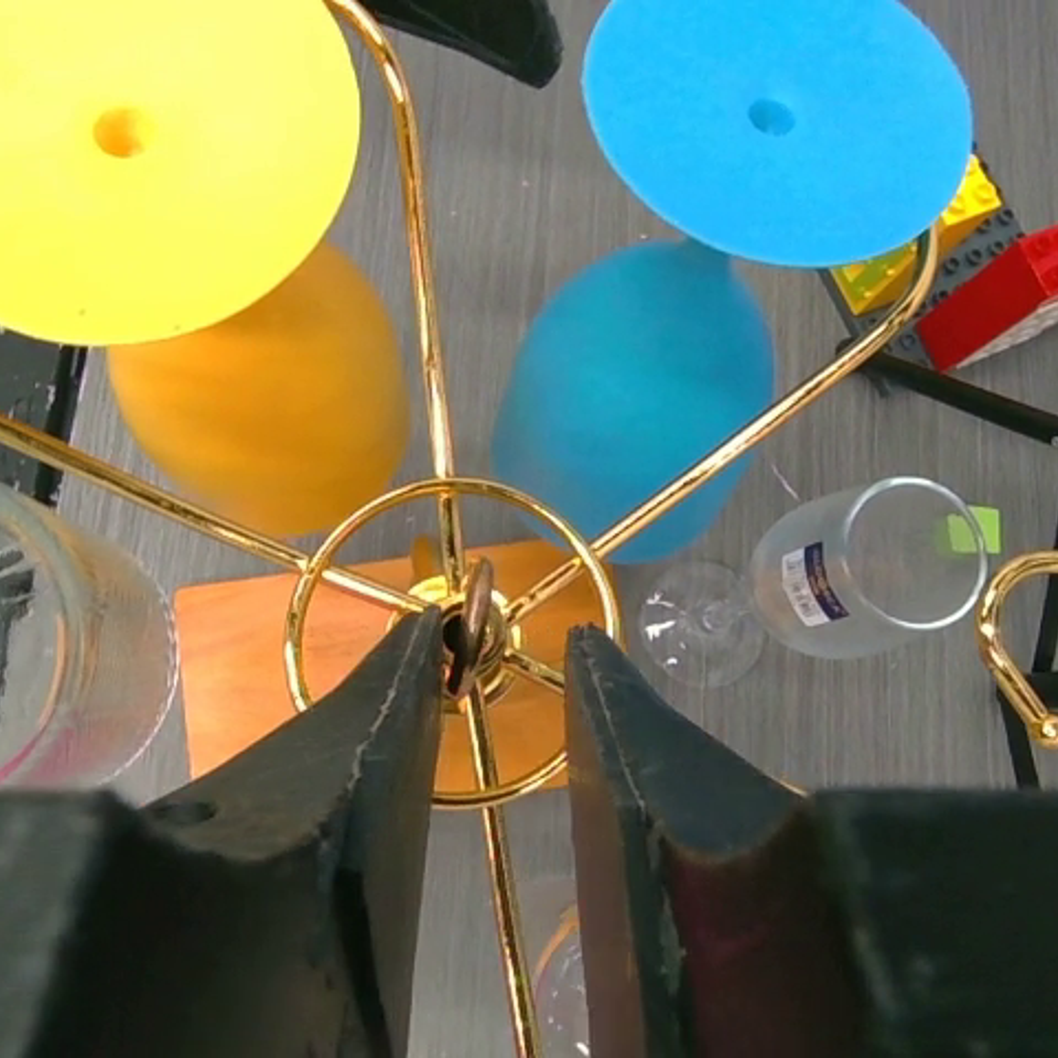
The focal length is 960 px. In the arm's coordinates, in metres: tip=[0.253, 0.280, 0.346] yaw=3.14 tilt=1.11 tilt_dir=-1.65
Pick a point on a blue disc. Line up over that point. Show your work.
Blue disc: pixel (779, 109)
Spot straight below the gripper: (499, 641)
Gap right in the picture ≈ 0.054 m
Gap up in the picture ≈ 0.103 m
Picture right, in the arm's axes = (cos(yaw), sin(yaw)) = (cos(3.14), sin(3.14)) = (-1.000, 0.002)
Picture up, in the arm's axes = (-sin(yaw), cos(yaw)) = (-0.002, -1.000)
Move = gap right × picture right + gap up × picture up = 0.054 × (-1.000, 0.002) + 0.103 × (-0.002, -1.000) = (-0.054, -0.103) m
New position = tip + move = (0.253, 0.280) + (-0.054, -0.103) = (0.199, 0.177) m
Length of the move = √((-0.054)² + (-0.103)²) = 0.116 m
Lined up already (within 0.02 m)? 0.116 ≥ 0.02, so no
